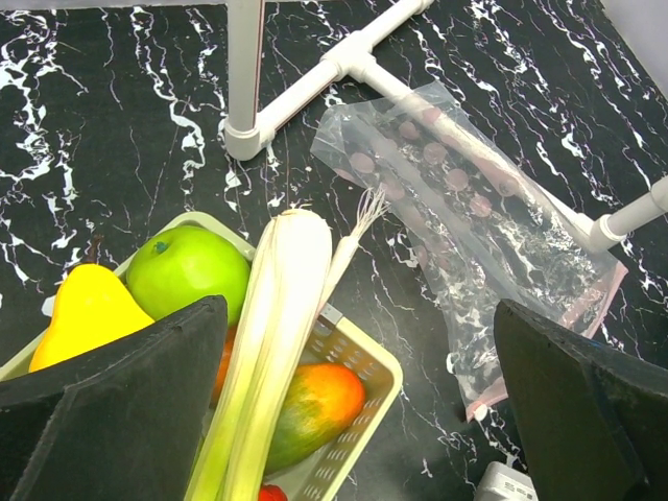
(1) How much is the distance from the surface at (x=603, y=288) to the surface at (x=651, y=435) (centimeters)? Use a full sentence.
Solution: The direct distance between the surface at (x=603, y=288) and the surface at (x=651, y=435) works out to 49.7cm.
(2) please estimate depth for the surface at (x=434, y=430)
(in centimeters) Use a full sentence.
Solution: The distance between the lens and the surface at (x=434, y=430) is 39.3cm.
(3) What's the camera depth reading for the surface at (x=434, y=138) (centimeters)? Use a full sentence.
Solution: Looking through the camera, the surface at (x=434, y=138) is about 52.5cm away.
